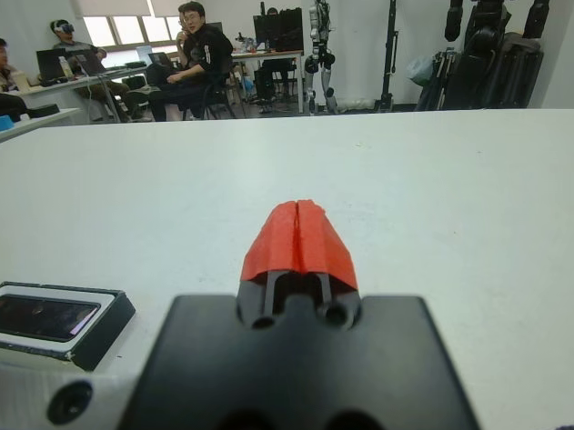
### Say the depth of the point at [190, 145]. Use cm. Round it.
I'd say 57cm.

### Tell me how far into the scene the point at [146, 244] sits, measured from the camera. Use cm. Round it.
Its depth is about 26cm.

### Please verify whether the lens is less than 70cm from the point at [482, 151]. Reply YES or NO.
YES

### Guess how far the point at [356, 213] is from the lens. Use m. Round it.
About 0.28m from the camera.

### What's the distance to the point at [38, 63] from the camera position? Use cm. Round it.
Roughly 280cm.

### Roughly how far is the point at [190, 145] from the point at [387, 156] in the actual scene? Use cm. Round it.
It comes to 38cm.

